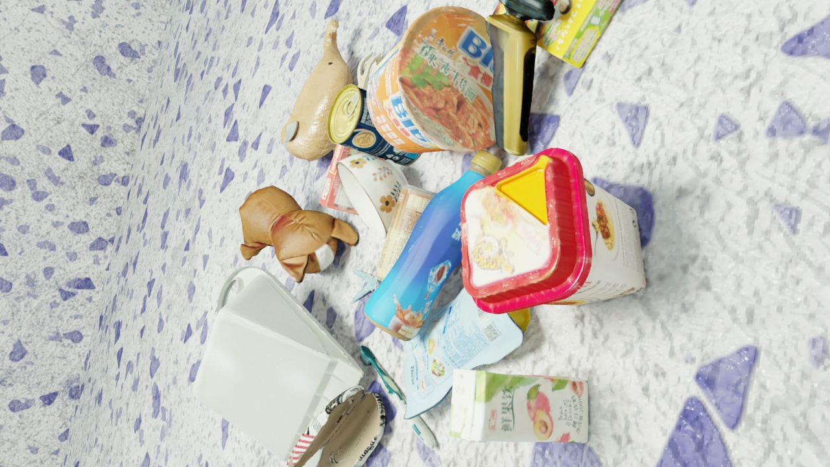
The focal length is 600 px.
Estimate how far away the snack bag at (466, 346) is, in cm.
62.1
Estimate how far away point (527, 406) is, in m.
0.46
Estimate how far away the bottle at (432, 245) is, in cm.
64.1
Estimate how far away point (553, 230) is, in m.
0.42
